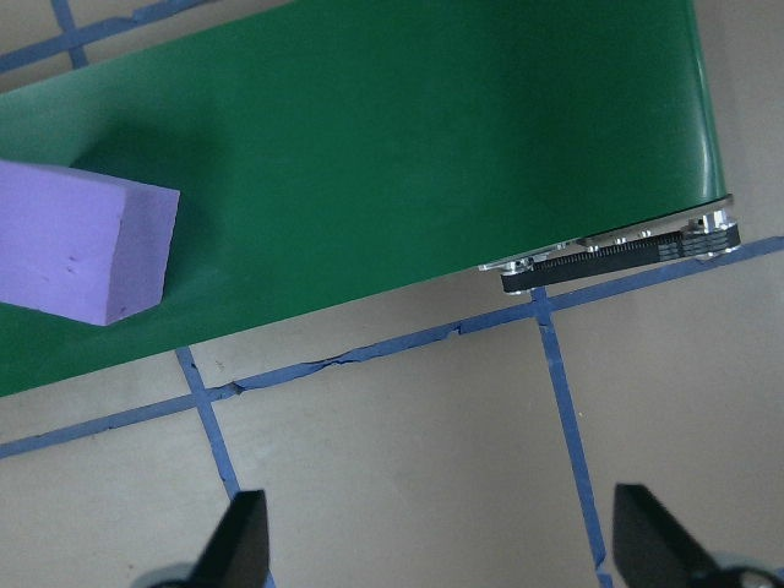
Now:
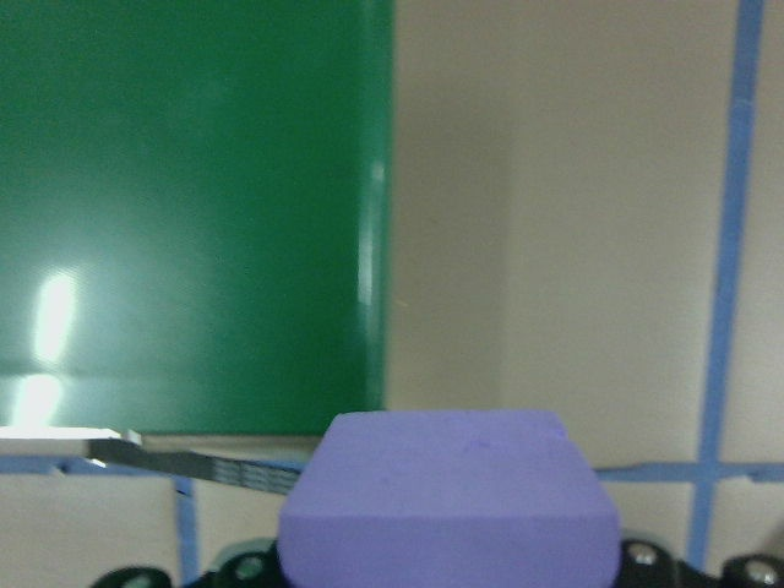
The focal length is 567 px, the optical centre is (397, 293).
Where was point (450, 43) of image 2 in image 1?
out of view
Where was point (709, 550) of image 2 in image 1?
out of view
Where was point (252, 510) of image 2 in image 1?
[600, 328]
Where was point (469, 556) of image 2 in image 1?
out of view
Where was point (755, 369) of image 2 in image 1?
out of view
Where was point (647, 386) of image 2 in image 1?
out of view
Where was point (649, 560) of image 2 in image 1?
on the gripper
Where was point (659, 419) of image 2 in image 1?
out of view
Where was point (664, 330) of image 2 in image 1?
out of view
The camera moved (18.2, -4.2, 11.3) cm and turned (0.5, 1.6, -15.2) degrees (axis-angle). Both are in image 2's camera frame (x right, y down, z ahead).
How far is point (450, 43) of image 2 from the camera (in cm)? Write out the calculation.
In image 1: out of view, so can't triangulate
Depth ≈ 23.0 cm
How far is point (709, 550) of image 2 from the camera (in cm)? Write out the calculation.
In image 1: out of view, so can't triangulate
Depth ≈ 26.4 cm
